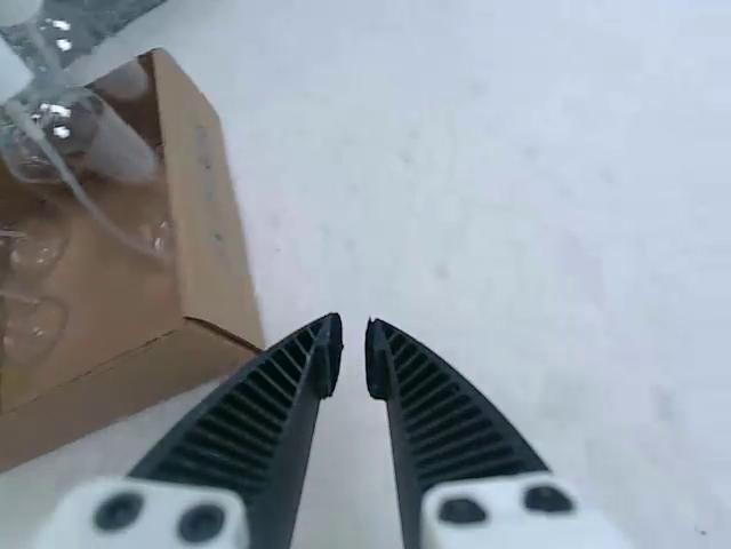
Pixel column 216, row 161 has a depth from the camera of 28.2 cm.
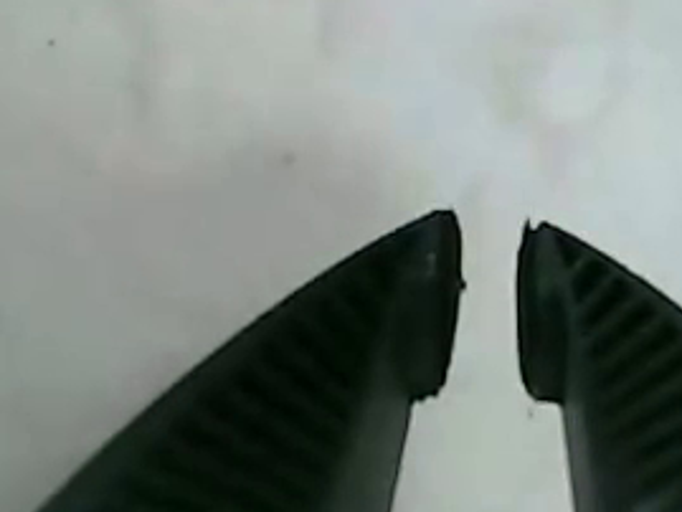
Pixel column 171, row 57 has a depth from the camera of 17.1 cm.
